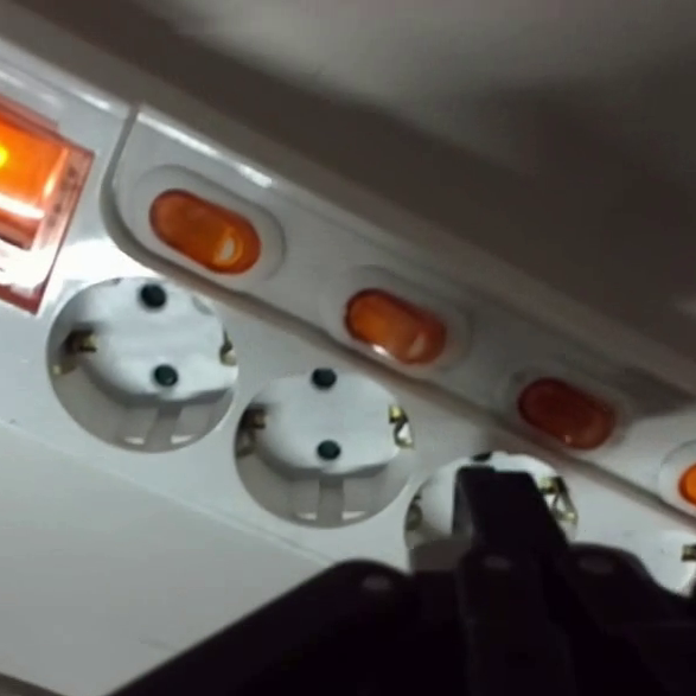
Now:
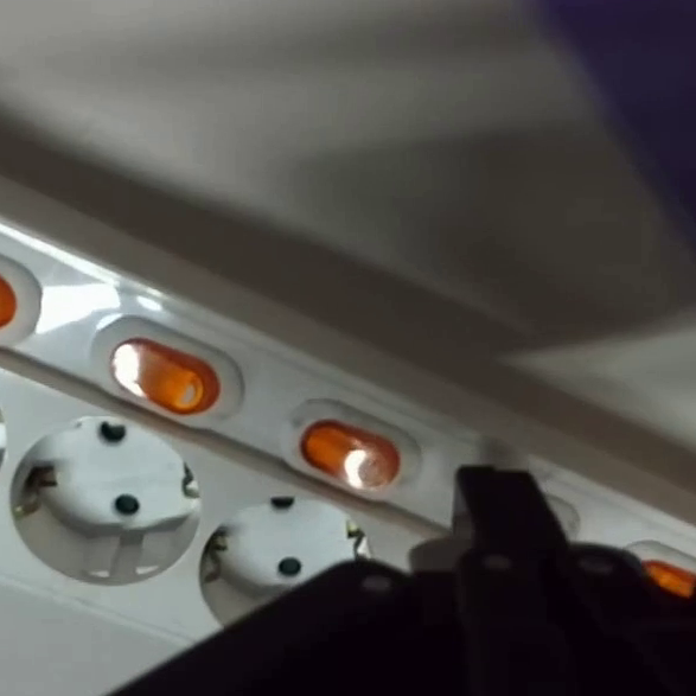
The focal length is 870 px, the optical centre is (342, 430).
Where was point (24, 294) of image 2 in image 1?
[268, 241]
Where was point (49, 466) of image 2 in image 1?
[260, 409]
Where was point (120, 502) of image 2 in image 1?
[322, 447]
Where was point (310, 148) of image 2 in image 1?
[538, 99]
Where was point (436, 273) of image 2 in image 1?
[651, 231]
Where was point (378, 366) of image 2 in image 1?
[595, 325]
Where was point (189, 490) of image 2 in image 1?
[399, 439]
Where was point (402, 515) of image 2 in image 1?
[608, 476]
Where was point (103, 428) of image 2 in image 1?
[315, 374]
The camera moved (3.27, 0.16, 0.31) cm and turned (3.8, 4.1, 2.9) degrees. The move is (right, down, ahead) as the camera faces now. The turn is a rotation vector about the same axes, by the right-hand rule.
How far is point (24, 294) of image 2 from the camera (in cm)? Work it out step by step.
Same point in image 1: (268, 241)
Lens distortion: small
With the camera's turn undone = (268, 241) rotated by (-3.8, -4.1, -2.9) degrees = (198, 305)
Shift in x = 198 - 24 = 174 px
Pixels from centre = 198 - 342 = -144 px
Depth = (focal length * move right - pixels from centre * move ahead) / shift = (870 * 3.27 - (-144) * 0.31) / 174 = (2844.9 - (-44.64)) / 174 = 2889.54 / 174 = 16.6 cm
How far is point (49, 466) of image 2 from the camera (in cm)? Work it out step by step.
Same point in image 1: (260, 409)
Lens distortion: small
With the camera's turn undone = (260, 409) rotated by (-3.8, -4.1, -2.9) degrees = (197, 473)
Shift in x = 197 - 49 = 148 px
Pixels from centre = 197 - 342 = -145 px
Depth = (focal length * move right - pixels from centre * move ahead) / shift = (870 * 3.27 - (-145) * 0.31) / 148 = (2844.9 - (-44.95)) / 148 = 2889.85 / 148 = 19.5 cm
